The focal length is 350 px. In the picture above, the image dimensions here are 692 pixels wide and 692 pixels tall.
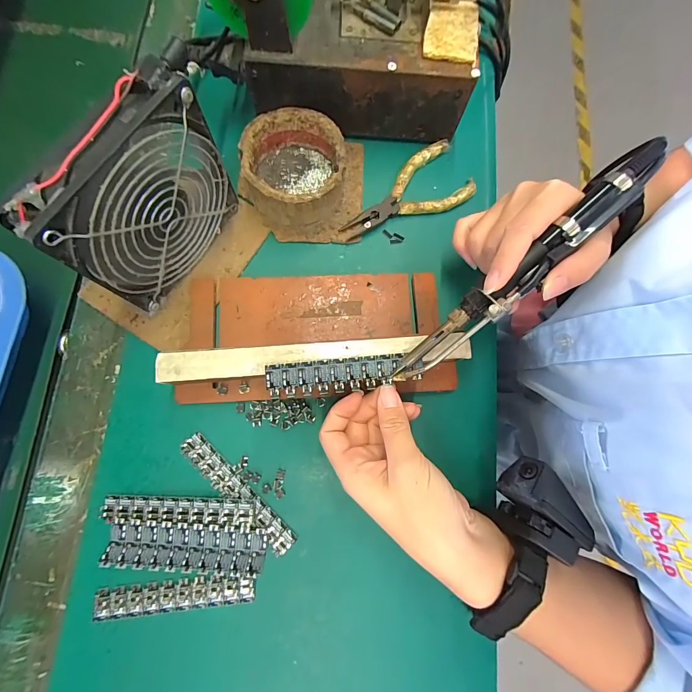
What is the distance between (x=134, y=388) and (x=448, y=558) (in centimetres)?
25.3

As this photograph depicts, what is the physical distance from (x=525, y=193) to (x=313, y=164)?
0.182 meters

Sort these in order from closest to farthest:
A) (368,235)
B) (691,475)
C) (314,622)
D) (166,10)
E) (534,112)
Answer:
(691,475) → (314,622) → (368,235) → (166,10) → (534,112)

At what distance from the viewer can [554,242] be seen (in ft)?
0.707

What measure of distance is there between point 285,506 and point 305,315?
0.479 ft

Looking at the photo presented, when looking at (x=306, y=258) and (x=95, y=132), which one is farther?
(x=306, y=258)

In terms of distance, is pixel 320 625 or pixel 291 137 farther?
pixel 291 137

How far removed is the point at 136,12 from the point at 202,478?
21.40 inches

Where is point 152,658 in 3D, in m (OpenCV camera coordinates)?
(-0.132, 0.213, 0.236)

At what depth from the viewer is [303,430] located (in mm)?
267

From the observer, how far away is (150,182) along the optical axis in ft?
0.665

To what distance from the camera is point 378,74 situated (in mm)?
264

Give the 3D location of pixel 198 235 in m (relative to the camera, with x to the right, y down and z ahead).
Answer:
(-0.115, -0.086, 0.271)

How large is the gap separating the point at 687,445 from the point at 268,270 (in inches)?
11.19

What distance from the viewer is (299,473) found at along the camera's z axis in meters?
0.263

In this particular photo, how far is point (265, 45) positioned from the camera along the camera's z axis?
254 mm

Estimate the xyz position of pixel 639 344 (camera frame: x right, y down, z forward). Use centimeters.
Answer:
(16.6, -0.1, 19.6)

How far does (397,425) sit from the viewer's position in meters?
0.224

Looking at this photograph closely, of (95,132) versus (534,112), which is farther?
(534,112)

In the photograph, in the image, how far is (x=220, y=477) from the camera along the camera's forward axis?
0.259 metres

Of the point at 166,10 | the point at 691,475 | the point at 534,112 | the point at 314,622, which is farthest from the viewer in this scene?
the point at 534,112

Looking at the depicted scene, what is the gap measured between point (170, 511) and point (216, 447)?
5.3cm

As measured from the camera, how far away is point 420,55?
10.37 inches
